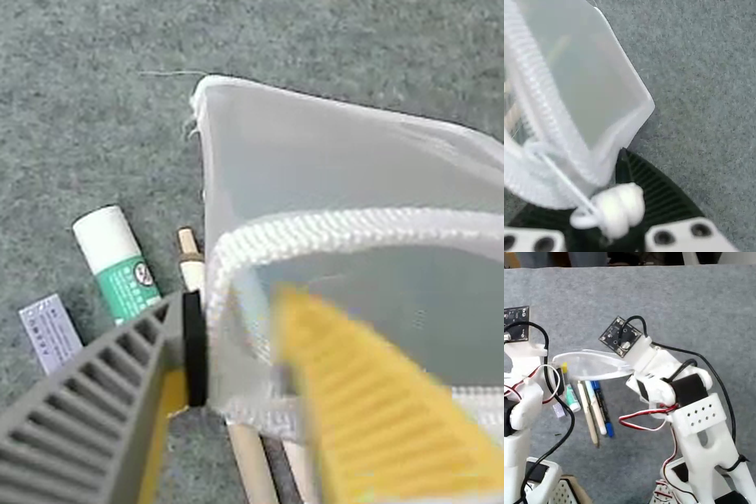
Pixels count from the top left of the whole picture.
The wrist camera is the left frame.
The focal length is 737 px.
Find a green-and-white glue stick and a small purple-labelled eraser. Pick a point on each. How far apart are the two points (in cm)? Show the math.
Green-and-white glue stick: pixel (116, 283), depth ≈ 27.4 cm
Small purple-labelled eraser: pixel (51, 330), depth ≈ 26.7 cm
Difference across the image ≈ 2.7 cm
Depth difference = 27.4 − 26.7 = 0.7 cm
Straight-line distance = √(difference across the image² + depth difference²) = √(2.7² + 0.7²) = 2.8 cm
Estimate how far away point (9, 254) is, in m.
0.283
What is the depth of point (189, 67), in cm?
31.7
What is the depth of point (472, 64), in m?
0.345
